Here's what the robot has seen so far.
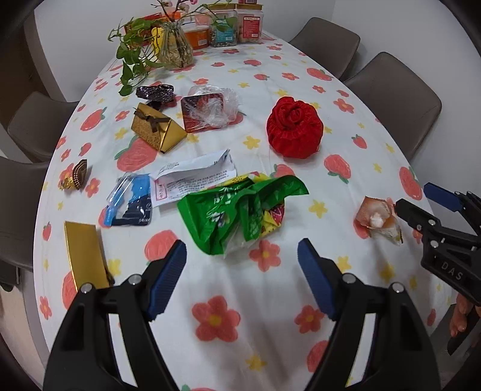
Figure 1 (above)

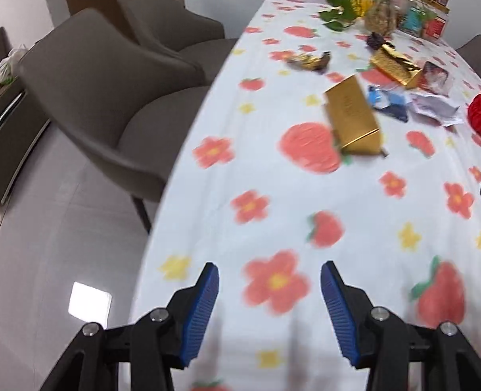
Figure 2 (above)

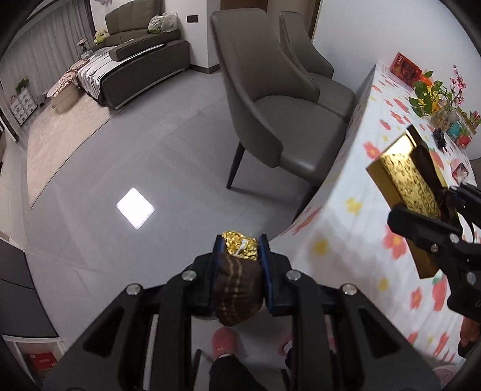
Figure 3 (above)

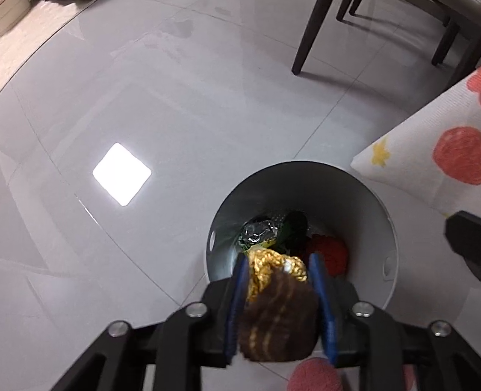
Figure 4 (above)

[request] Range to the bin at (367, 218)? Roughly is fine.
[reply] The camera is 0.32 meters from the bin at (367, 218).
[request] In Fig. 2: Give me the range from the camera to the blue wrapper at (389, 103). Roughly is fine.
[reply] I'd estimate 0.31 meters.
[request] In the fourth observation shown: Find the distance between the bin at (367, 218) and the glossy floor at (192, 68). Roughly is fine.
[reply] About 0.69 meters, straight-line.
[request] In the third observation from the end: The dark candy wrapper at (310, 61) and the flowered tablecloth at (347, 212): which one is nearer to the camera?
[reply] The flowered tablecloth.
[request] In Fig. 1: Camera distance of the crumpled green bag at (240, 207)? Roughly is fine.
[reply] Somewhere near 0.13 meters.
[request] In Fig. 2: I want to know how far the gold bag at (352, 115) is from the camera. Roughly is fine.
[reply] I'd say 0.25 meters.
